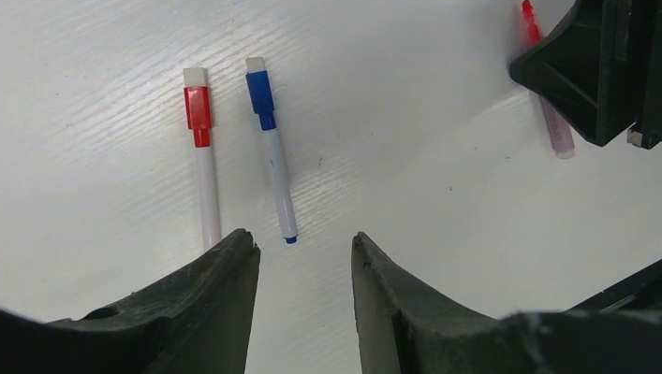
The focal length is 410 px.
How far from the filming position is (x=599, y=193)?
0.973 ft

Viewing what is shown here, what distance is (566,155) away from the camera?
28.0cm

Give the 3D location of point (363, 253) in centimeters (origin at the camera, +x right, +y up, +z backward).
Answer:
(0.9, -2.0, -11.9)

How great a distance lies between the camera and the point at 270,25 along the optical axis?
9.05 inches

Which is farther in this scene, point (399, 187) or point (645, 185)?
point (645, 185)

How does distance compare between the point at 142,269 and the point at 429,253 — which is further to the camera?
the point at 429,253

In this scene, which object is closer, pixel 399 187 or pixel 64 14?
pixel 64 14

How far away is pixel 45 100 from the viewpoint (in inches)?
8.53

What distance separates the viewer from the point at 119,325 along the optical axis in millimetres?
59

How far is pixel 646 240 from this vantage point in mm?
315

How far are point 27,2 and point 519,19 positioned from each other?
280mm

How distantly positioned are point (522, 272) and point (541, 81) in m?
0.141

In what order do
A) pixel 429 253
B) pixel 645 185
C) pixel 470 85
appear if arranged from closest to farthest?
pixel 470 85
pixel 429 253
pixel 645 185

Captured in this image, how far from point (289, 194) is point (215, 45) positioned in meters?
0.097

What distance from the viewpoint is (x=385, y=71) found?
0.248 m

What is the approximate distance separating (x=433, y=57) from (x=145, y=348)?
0.239 m

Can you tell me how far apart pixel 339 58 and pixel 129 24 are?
0.386ft

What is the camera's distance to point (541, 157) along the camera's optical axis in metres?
0.281

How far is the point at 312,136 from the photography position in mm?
249

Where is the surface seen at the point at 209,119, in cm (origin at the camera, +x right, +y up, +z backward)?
(-6.9, 3.8, -22.7)

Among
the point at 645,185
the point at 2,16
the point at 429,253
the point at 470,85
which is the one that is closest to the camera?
the point at 2,16

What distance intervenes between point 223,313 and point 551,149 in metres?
0.261

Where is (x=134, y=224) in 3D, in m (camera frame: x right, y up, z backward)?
(-0.119, -0.023, -0.240)
